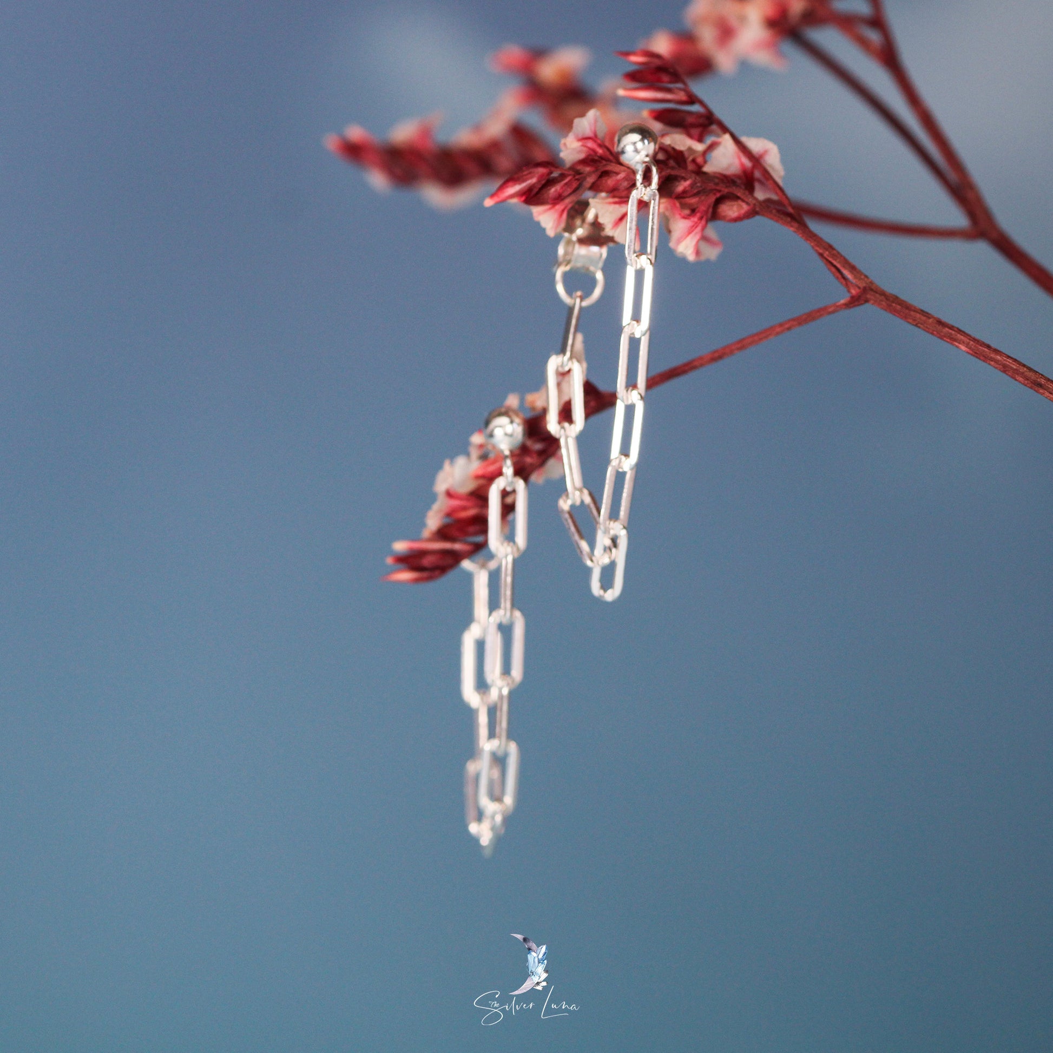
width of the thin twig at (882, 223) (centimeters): 0.1
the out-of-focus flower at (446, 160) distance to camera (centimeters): 13.6
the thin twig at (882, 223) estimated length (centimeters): 1.4
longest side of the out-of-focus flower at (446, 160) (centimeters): 2.0
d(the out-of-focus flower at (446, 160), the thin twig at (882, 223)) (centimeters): 4.3
